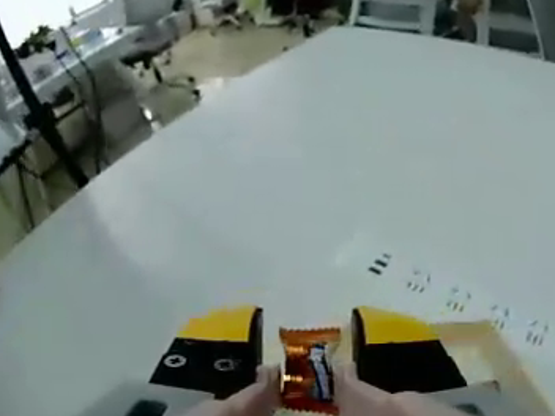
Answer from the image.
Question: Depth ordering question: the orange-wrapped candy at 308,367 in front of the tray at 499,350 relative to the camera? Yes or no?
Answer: Yes

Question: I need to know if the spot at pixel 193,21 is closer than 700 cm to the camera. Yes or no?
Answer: Yes

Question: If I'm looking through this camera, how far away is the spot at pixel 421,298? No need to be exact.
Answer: 28 cm

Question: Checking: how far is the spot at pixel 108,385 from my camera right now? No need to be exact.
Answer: 28 cm

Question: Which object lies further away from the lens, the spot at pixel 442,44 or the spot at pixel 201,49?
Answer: The spot at pixel 201,49

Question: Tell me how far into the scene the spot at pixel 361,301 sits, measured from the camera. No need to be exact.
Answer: 29 cm

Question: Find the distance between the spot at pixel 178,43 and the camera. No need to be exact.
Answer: 379 cm

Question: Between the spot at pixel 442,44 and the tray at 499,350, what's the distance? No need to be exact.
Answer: 66 cm

